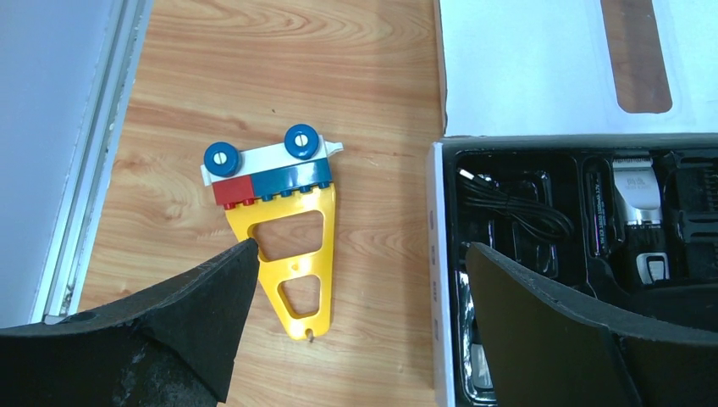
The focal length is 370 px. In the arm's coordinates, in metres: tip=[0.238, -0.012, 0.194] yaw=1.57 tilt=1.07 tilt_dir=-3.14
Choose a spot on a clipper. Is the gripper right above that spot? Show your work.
Clipper: pixel (634, 175)
Going straight down, the gripper lands at: (364, 262)
Offset right in the picture ≈ 0.225 m
Offset up in the picture ≈ 0.071 m
Picture right, in the arm's axes = (cos(yaw), sin(yaw)) = (cos(1.57), sin(1.57)) = (0.001, 1.000)
Picture up, in the arm's axes = (-sin(yaw), cos(yaw)) = (-1.000, 0.001)
Move = offset right × picture right + offset up × picture up = 0.225 × (0.001, 1.000) + 0.071 × (-1.000, 0.001) = (-0.071, 0.225) m
Target = tip + move = (0.238, -0.012) + (-0.071, 0.225) = (0.167, 0.213) m
Length of the move = √((-0.071)² + 0.225²) = 0.236 m
Lined up (within 0.02 m)? 0.236 ≥ 0.02, so no
